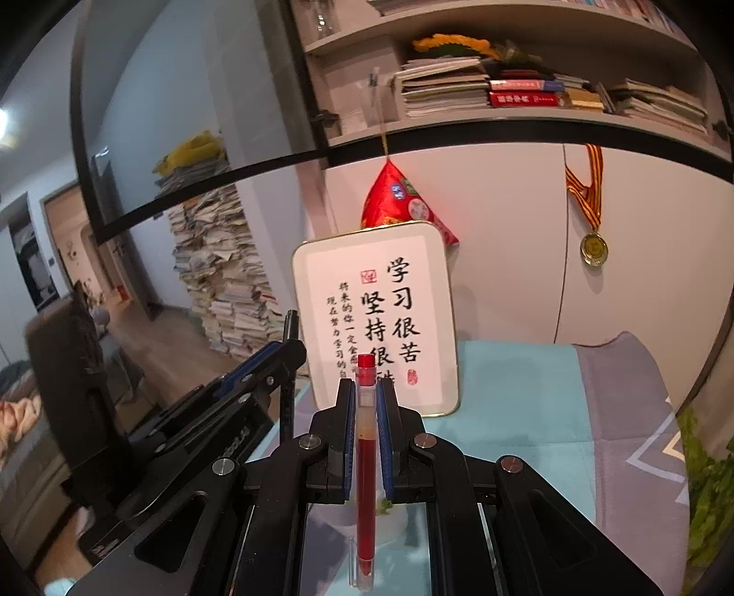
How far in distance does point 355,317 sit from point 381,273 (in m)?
0.061

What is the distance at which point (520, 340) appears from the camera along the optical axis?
58.9cm

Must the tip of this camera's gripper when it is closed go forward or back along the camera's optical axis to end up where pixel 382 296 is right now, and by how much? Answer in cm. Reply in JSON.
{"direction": "forward", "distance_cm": 20.0}

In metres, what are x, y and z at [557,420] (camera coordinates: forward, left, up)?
(0.271, -0.238, -0.132)

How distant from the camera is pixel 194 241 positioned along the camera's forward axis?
3.535ft

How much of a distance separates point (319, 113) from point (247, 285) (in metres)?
0.701

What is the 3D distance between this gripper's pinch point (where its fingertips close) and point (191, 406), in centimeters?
10.8

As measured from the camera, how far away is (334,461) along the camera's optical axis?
7.1cm

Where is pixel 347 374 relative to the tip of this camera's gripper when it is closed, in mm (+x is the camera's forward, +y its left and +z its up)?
(222, 22, -41)

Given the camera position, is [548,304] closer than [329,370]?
No

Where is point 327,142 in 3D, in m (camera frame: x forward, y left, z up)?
(0.558, 0.085, 0.389)

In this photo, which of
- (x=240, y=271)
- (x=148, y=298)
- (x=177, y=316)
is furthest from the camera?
(x=148, y=298)

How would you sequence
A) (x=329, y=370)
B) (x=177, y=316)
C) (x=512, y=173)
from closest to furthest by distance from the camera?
1. (x=329, y=370)
2. (x=512, y=173)
3. (x=177, y=316)

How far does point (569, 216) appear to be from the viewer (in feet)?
1.310

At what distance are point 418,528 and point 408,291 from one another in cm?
26.1

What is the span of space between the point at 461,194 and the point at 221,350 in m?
1.529

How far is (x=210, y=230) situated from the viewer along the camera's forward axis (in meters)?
0.963

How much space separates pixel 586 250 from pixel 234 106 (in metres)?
0.789

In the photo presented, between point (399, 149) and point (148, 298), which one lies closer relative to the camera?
point (399, 149)

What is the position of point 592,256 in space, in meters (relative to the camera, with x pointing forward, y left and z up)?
(0.398, -0.429, 0.108)

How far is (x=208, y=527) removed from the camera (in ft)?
0.133

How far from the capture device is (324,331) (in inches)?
13.82

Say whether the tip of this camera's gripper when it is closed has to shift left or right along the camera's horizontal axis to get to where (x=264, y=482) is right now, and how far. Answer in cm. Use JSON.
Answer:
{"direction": "left", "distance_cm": 2.6}

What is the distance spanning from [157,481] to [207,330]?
1.674m

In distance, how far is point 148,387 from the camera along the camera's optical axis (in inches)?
43.55

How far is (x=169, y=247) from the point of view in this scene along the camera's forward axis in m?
1.880

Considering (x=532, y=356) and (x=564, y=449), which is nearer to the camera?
(x=564, y=449)
